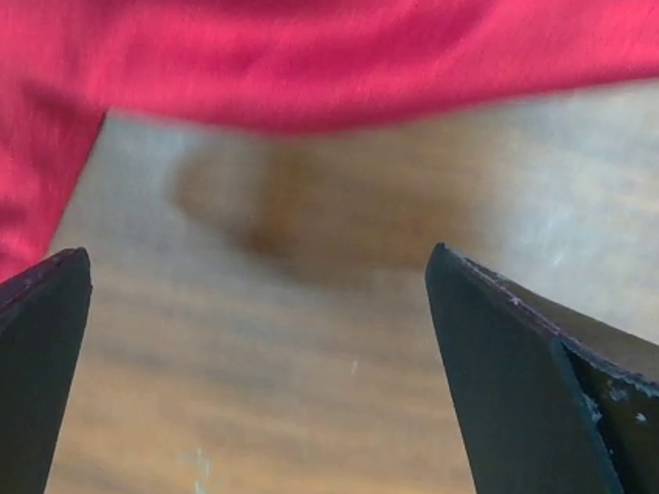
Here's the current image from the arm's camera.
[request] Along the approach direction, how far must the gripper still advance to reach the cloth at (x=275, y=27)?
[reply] The cloth at (x=275, y=27): 4.6 cm.
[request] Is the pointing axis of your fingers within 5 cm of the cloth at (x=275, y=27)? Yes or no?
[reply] Yes.
